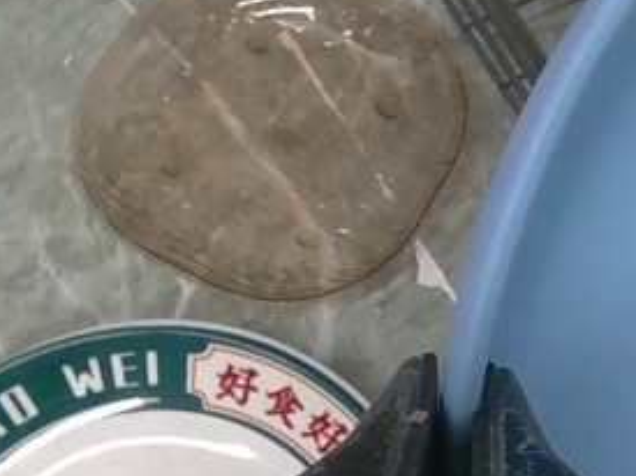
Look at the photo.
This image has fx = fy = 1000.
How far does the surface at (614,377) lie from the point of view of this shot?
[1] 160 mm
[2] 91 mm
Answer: 1
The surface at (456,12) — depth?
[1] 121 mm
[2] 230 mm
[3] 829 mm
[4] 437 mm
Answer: 4
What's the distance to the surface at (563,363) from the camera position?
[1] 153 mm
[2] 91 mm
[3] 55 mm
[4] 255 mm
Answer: 1
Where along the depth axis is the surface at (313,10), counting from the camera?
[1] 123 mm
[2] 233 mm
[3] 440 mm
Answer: 3
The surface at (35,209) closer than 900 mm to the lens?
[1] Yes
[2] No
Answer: 1
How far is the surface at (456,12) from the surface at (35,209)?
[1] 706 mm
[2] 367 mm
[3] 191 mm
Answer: 3
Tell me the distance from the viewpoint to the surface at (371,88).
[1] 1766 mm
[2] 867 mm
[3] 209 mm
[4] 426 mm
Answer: 4
